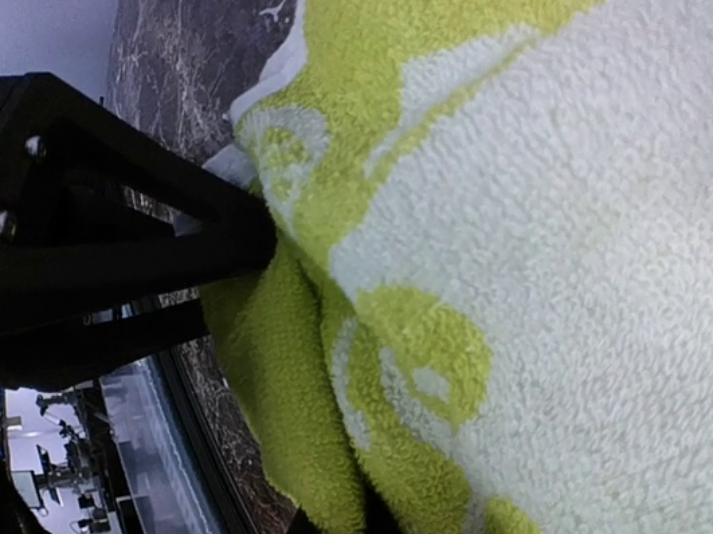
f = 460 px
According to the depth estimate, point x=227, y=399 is 17.7cm from the camera.
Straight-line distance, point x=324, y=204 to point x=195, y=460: 21.4cm.
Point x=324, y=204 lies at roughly 8.0cm from the camera.
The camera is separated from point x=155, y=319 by 12.1cm.
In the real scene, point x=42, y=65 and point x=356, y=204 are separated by 64.5cm, point to point.
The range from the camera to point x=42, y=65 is 48.0cm.
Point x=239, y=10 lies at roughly 14.8cm from the camera.
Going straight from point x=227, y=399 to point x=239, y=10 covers 15.2cm.
